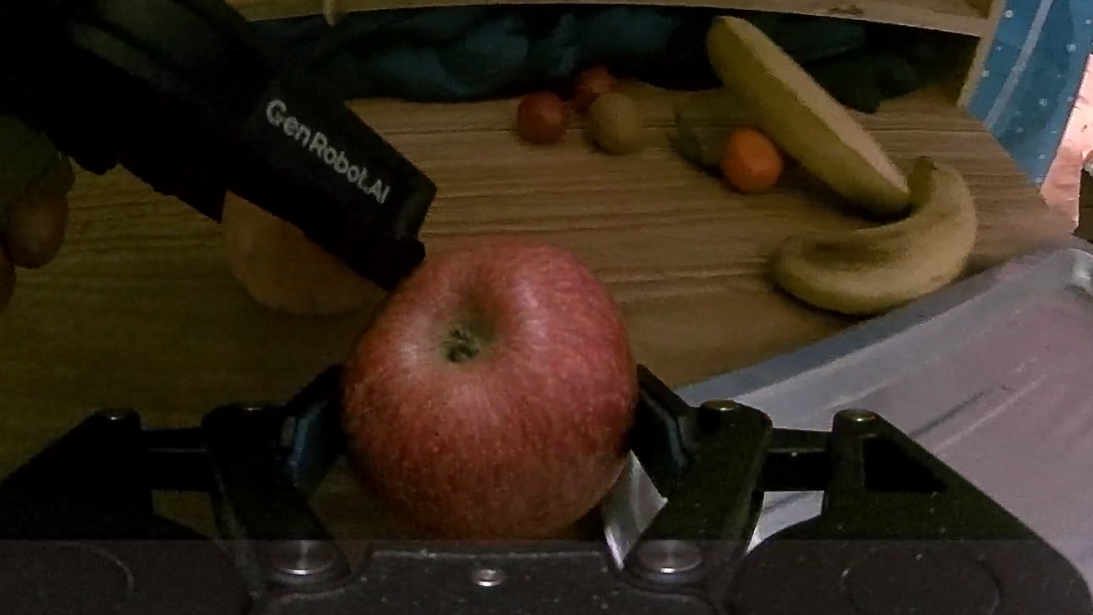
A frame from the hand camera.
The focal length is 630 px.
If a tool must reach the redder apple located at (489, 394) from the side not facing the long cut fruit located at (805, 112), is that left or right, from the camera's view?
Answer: left
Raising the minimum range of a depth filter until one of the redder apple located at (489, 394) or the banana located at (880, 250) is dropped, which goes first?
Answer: the redder apple
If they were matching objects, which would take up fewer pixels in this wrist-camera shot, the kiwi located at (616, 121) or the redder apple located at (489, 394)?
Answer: the kiwi
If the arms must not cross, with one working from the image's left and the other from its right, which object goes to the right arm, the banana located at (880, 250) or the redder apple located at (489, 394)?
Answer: the banana
